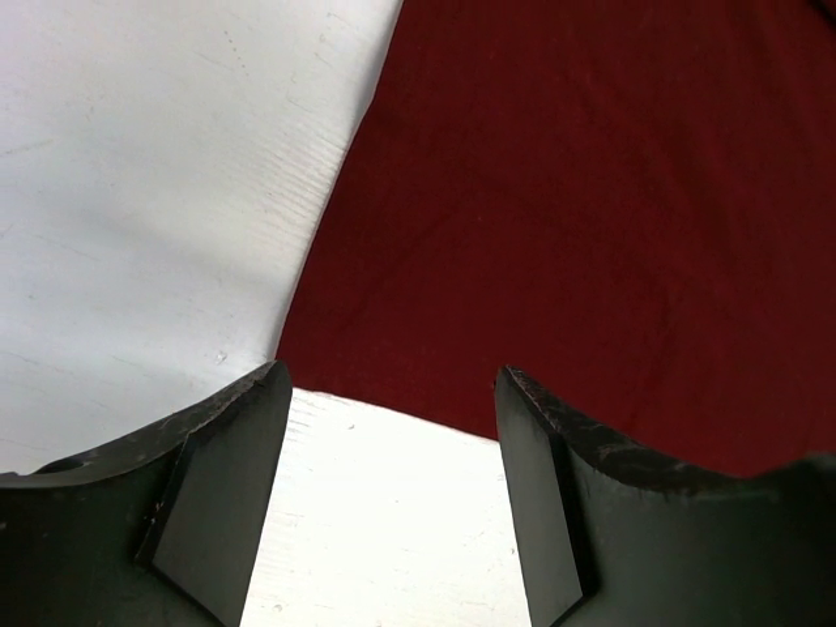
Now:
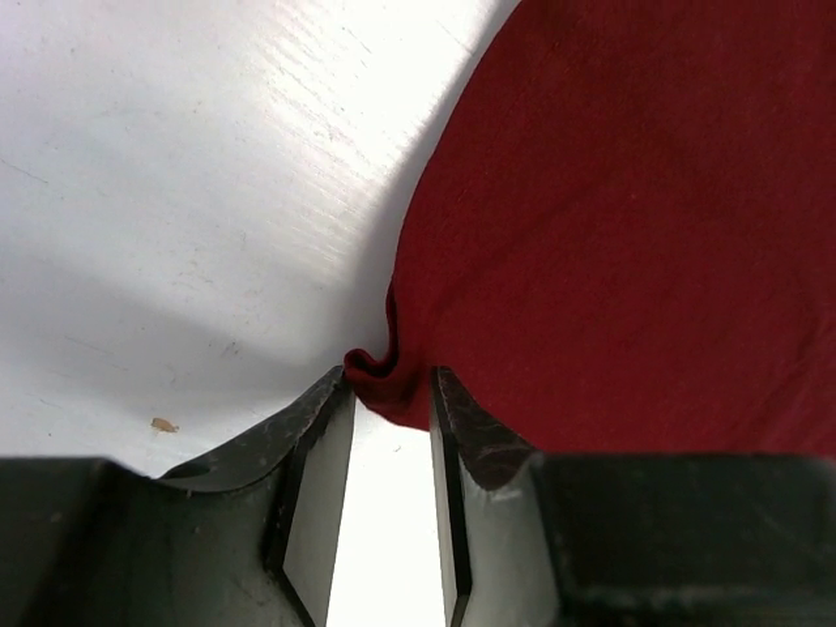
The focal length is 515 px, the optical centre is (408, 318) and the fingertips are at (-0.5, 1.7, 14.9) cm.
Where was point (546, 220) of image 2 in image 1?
[418, 242]
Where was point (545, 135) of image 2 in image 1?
[402, 188]
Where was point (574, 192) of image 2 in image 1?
[433, 222]
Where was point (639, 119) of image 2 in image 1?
[465, 170]
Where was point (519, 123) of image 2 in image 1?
[383, 183]
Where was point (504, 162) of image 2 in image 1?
[378, 209]
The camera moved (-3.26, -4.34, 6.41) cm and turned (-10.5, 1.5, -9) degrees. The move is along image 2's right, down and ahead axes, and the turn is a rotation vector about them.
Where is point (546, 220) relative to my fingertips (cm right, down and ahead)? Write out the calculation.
Same point in image 1: (418, 242)
Lens distortion: small
Without the rotation = (418, 242) rotated by (10.5, -1.5, 9) degrees = (425, 144)
Shift in x = 425 − 546 = -121 px
Pixels from centre = 425 − 408 = 17 px
Depth = (focal length × move right − pixels from centre × move ahead) / shift = (515 × (-3.26) − 17 × 6.41) / (-121) = (-1678.9 − 108.97) / (-121) = -1787.87 / (-121) = 14.8 cm
Right of the camera = (x − centre x) × depth / focal length = (546 − 408) × 14.8 / 515 = 4.0 cm
Down from the camera = (y − centre y) × depth / focal length = (220 − 318) × 14.8 / 515 = -2.8 cm
Offset = (right, down, depth) − fingertips = (4.0, -2.8, 14.8) − (-0.5, 1.7, 14.9) = (4.5, -4.5, -0.1) cm
Between the fingers? no
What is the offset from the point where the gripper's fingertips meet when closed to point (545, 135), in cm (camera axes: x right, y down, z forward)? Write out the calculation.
Same point in image 1: (402, 188)
Lens distortion: small
Without the rotation = (402, 188) rotated by (10.5, -1.5, 9) degrees = (417, 81)
Shift in x = 417 − 545 = -128 px
Pixels from centre = 417 − 408 = 9 px
Depth = (focal length × move right − pixels from centre × move ahead) / shift = (515 × (-3.26) − 9 × 6.41) / (-128) = (-1678.9 − 57.69) / (-128) = -1736.59 / (-128) = 13.6 cm
Right of the camera = (x − centre x) × depth / focal length = (545 − 408) × 13.6 / 515 = 3.6 cm
Down from the camera = (y − centre y) × depth / focal length = (135 − 318) × 13.6 / 515 = -4.8 cm
Offset = (right, down, depth) − fingertips = (3.6, -4.8, 13.6) − (-0.5, 1.7, 14.9) = (4.1, -6.5, -1.3) cm
Between the fingers? no
